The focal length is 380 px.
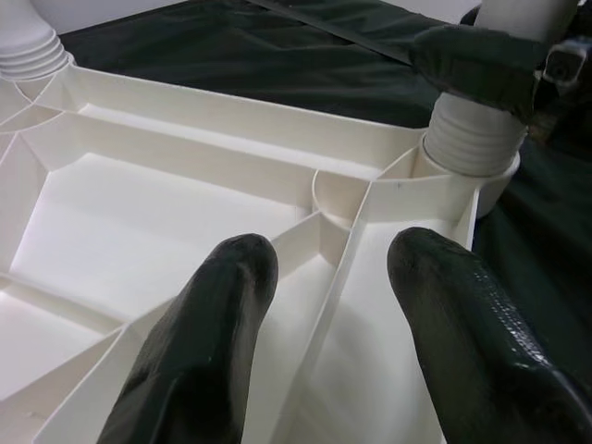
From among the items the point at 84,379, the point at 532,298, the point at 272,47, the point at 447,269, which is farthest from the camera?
the point at 272,47

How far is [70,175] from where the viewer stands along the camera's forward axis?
265mm

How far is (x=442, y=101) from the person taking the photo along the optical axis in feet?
0.648

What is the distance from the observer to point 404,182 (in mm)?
200

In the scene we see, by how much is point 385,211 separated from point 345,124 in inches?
2.50

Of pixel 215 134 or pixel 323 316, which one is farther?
pixel 215 134

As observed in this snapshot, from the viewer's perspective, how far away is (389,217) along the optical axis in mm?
212

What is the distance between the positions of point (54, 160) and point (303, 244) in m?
0.201

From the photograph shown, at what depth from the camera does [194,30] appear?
486 millimetres

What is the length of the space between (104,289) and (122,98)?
5.76 inches

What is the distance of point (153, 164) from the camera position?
0.263 meters

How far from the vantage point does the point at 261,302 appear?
84mm

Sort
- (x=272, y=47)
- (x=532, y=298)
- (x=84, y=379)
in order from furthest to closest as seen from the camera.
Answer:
1. (x=272, y=47)
2. (x=532, y=298)
3. (x=84, y=379)

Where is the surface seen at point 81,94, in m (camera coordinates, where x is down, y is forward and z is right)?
(-0.098, 0.281, -0.164)

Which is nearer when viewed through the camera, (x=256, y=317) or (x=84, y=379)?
(x=256, y=317)

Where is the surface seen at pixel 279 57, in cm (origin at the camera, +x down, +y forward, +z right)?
(-20.4, 45.7, -2.3)

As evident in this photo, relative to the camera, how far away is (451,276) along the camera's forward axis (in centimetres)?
6.9

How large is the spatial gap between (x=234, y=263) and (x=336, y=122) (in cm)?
17.8

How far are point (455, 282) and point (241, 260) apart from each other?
0.042 metres

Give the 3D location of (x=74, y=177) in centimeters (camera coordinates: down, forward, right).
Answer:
(-3.3, 26.3, -15.9)

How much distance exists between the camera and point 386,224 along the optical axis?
0.212 m

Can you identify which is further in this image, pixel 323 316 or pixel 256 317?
pixel 323 316

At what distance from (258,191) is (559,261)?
0.195 m
